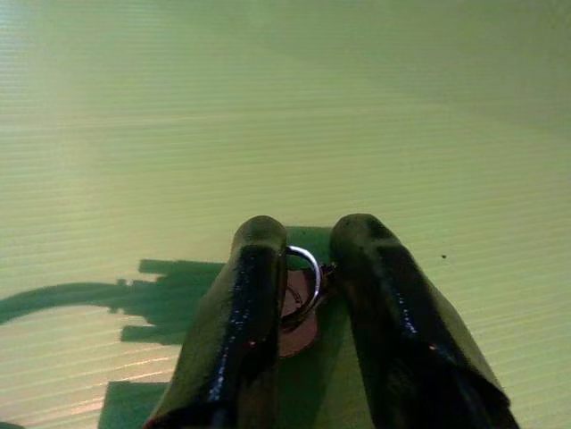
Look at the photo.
- depth order pixel (284, 222) vs pixel (37, 363) - farther: pixel (284, 222)
- pixel (460, 322) camera distance (mm): 66
- real distance pixel (432, 232) to pixel (344, 286) (mm): 47
- camera depth of the keys at (299, 315) (mm): 96
- pixel (344, 286) camera depth (mm): 96
